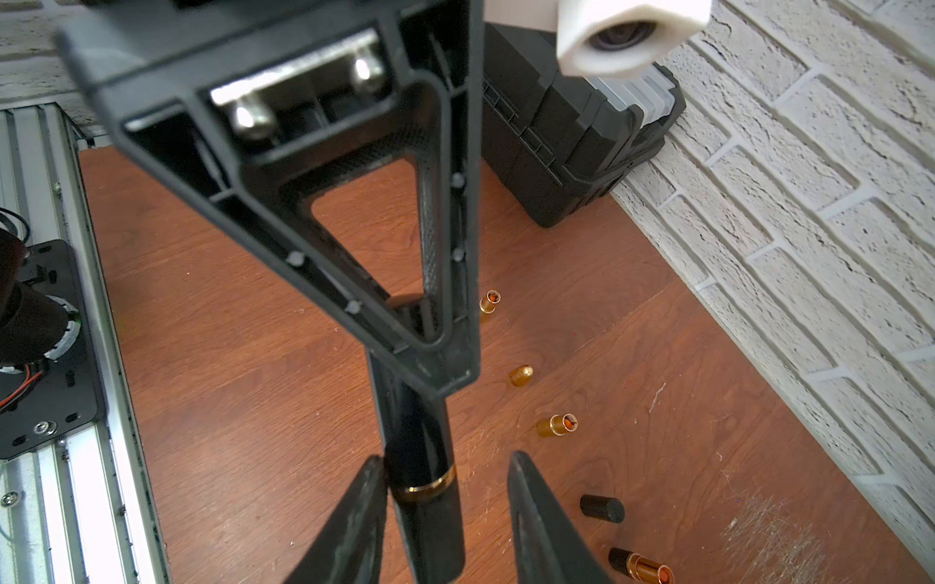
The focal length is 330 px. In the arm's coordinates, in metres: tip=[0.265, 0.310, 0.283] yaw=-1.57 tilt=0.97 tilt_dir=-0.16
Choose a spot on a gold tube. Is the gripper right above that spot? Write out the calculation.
Gold tube: pixel (560, 424)
Where the gripper would land: (456, 475)
Gap right in the image ≈ 0.166 m
Gap up in the image ≈ 0.046 m
Image right, in the arm's axes = (cos(yaw), sin(yaw)) = (cos(-1.57), sin(-1.57)) = (0.001, -1.000)
Image up, in the arm's axes = (-sin(yaw), cos(yaw)) = (1.000, 0.001)
Move = gap right * image right + gap up * image up = 0.166 * (0.001, -1.000) + 0.046 * (1.000, 0.001) = (0.046, -0.166) m
Goal = tip + move = (0.265, 0.310) + (0.046, -0.166) = (0.311, 0.144) m
Length of the move = sqrt(0.046^2 + (-0.166)^2) = 0.172 m
Lined up (within 0.02 m)? 0.172 >= 0.02, so no
